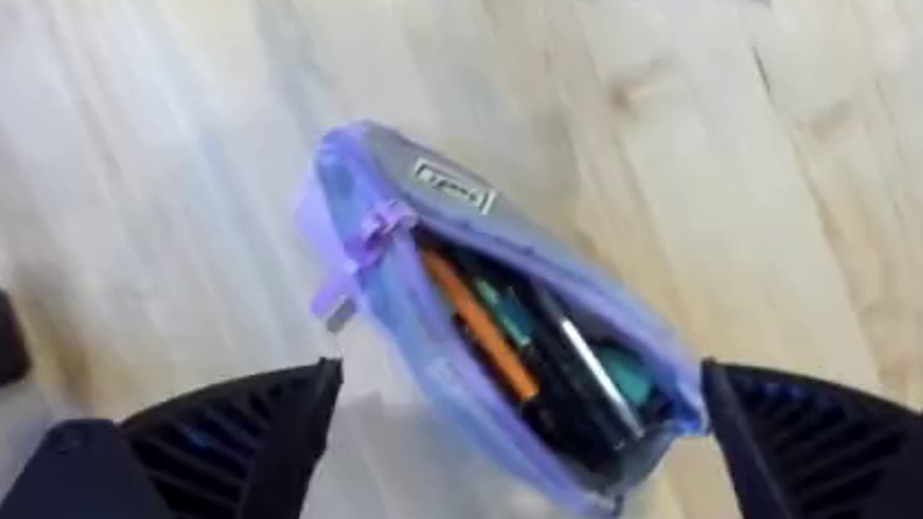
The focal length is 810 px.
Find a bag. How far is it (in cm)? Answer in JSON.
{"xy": [560, 375], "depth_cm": 39.0}
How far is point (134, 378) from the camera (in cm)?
39.8
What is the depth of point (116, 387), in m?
0.40
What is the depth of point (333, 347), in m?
0.41
